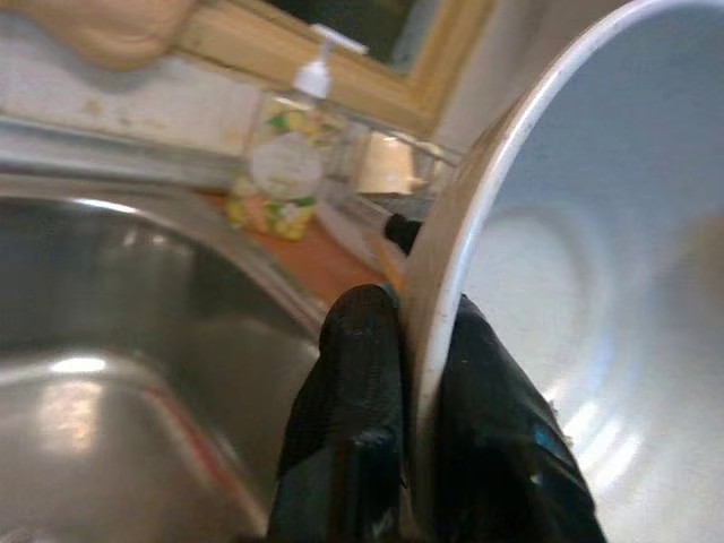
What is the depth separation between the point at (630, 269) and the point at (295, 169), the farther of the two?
About 25.0 cm
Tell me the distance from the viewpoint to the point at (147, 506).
About 32.0 cm
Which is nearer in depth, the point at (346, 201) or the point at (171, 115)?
The point at (171, 115)
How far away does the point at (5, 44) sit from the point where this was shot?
About 32.7 cm
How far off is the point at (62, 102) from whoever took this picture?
About 36.8 cm
